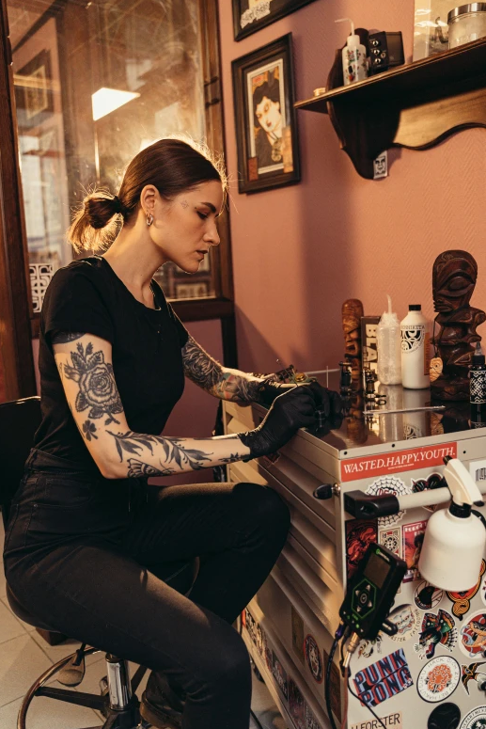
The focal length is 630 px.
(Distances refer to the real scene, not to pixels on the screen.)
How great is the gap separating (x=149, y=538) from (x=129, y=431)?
0.95 feet

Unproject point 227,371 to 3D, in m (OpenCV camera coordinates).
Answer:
(-0.04, 0.02, 1.71)

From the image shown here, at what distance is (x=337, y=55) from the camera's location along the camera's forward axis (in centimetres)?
170

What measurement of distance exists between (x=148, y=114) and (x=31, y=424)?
5.28 ft

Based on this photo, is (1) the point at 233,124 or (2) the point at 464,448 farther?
(1) the point at 233,124

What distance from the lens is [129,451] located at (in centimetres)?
120

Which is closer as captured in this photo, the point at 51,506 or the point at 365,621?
the point at 365,621

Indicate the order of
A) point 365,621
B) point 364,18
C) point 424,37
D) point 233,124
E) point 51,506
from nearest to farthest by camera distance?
point 365,621, point 51,506, point 424,37, point 364,18, point 233,124

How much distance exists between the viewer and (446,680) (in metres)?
1.23

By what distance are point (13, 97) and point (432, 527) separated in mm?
2041

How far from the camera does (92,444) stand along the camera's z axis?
1.20m

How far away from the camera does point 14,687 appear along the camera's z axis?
180 cm

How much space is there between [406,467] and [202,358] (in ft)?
2.35

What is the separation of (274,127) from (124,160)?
0.69 meters

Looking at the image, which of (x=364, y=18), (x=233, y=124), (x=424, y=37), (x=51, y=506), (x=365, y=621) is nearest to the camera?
(x=365, y=621)

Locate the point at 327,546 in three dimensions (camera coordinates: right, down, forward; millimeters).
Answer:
(163, 351, 1215)

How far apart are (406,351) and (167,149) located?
736 millimetres

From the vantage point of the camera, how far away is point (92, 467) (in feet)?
4.26

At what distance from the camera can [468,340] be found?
1.43m

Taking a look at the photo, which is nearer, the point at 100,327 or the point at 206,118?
the point at 100,327

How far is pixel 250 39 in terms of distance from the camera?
2.37m

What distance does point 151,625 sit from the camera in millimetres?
1101

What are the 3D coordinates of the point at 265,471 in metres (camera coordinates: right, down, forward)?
(0.06, 0.27, 1.58)
